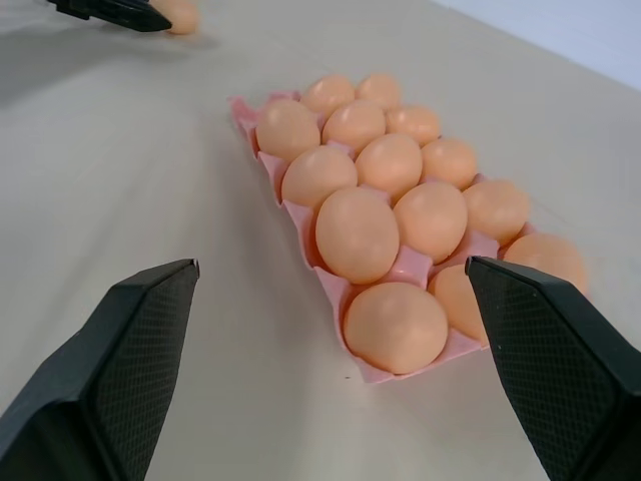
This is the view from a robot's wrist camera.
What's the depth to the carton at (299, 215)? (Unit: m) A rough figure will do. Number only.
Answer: 0.21
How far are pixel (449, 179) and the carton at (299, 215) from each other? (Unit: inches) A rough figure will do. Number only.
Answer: 4
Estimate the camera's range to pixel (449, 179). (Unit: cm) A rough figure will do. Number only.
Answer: 25
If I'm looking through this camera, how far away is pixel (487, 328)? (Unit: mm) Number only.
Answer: 94
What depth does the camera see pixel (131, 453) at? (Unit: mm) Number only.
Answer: 64
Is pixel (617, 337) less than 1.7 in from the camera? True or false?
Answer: False
